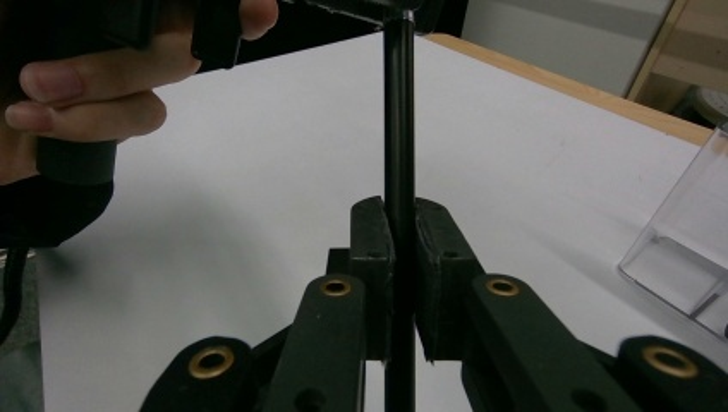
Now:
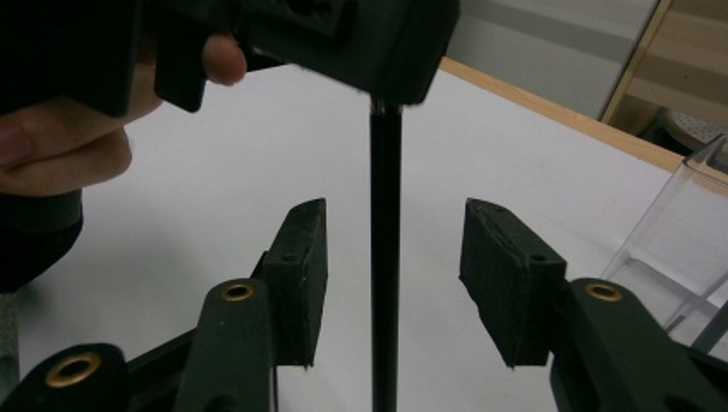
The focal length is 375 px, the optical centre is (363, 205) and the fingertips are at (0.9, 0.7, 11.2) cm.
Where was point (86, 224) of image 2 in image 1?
[117, 190]
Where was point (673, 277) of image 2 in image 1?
[706, 254]
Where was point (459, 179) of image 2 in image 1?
[475, 159]
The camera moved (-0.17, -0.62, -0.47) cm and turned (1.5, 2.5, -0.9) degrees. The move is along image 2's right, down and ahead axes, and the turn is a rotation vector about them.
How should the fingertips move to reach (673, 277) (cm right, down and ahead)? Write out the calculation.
Same point in image 1: (706, 254)
Lens distortion: small
Corrected for the turn = (706, 254) rotated by (-1.5, -2.5, 0.9) degrees = (677, 267)
Disparity in y = 267 - 277 = -10 px
Pixels from centre = 267 - 205 = 62 px
Depth = (focal length * move down - pixels from centre * move ahead) / disparity = (375 * (-0.62) - 62 * (-0.47)) / (-10) = (-232.5 - (-29.14)) / (-10) = -203.36 / (-10) = 20.3 cm
Right of the camera: about 17.0 cm
Down from the camera: about 3.9 cm
Offset = (right, down, depth) - fingertips = (17.0, 3.9, 20.3) - (0.9, 0.7, 11.2) = (16.1, 3.2, 9.1) cm
Between the fingers? no
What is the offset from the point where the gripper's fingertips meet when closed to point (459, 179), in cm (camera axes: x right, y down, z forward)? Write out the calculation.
Same point in image 1: (475, 159)
Lens distortion: small
Corrected for the turn = (475, 159) rotated by (-1.5, -2.5, 0.9) degrees = (458, 171)
Disparity in y = 171 - 179 = -8 px, too small to triangulate
Depth: about 33.5 cm
Right of the camera = (x - centre x) * depth / focal length = (459 - 363) * 33.5 / 375 = 8.6 cm
Down from the camera = (y - centre y) * depth / focal length = (179 - 205) * 33.5 / 375 = -2.3 cm
Offset = (right, down, depth) - fingertips = (8.6, -2.3, 33.5) - (0.9, 0.7, 11.2) = (7.7, -3.0, 22.3) cm
Between the fingers? no
